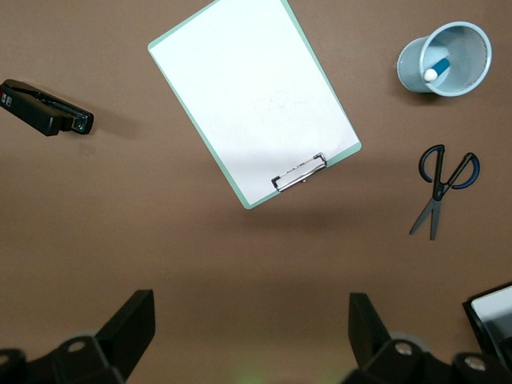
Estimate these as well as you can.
For the fingertips to meet the cup at (410,74), what sideways, vertical and forward/back shift is required? (in centimeters) No need to be exact. -> Right 20 cm / up 17 cm / forward 32 cm
